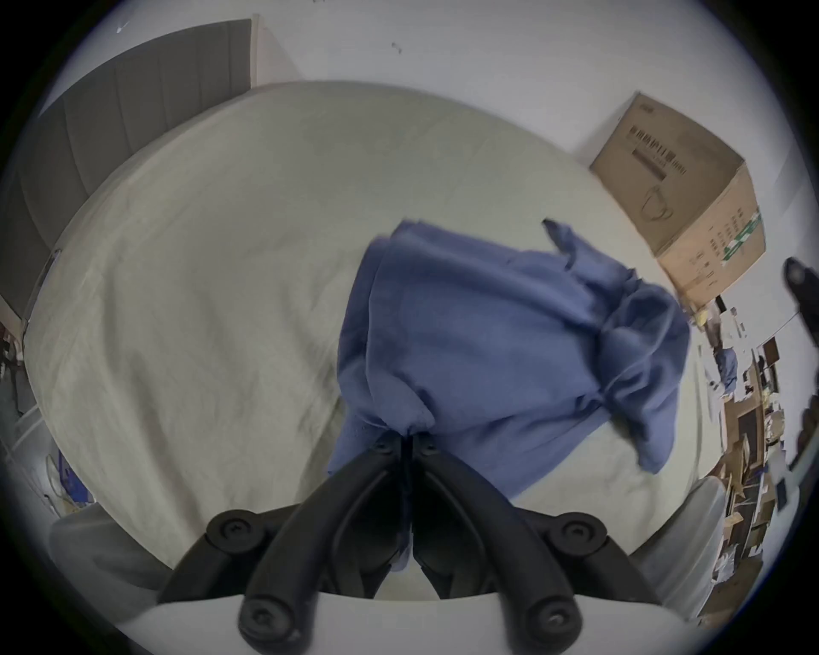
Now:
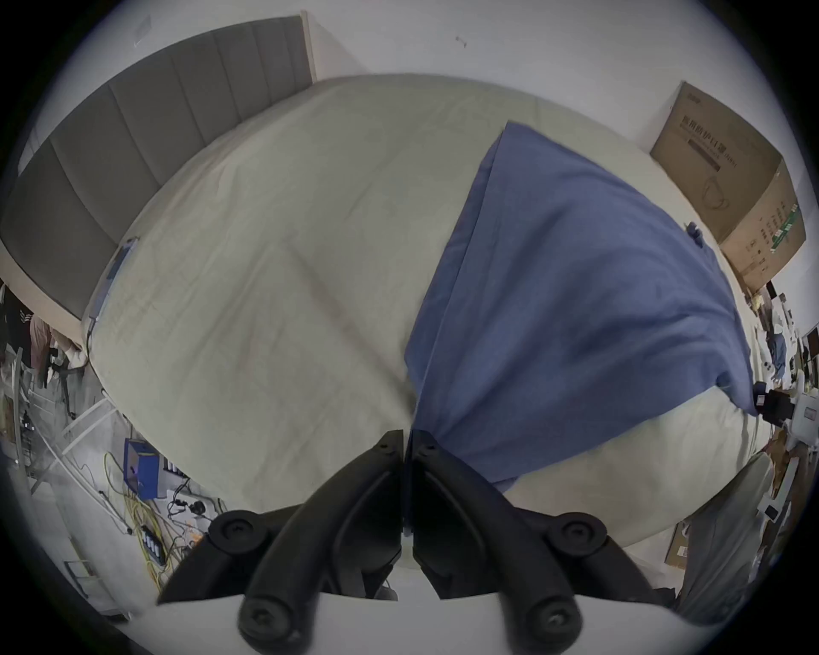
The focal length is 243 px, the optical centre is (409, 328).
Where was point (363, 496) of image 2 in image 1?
on the gripper
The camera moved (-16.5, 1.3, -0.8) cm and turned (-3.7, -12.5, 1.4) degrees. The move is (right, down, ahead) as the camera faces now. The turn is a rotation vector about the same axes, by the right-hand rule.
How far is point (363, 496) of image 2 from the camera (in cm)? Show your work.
In image 1: it moves with the camera, so can't triangulate
Depth ≈ 6.2 cm
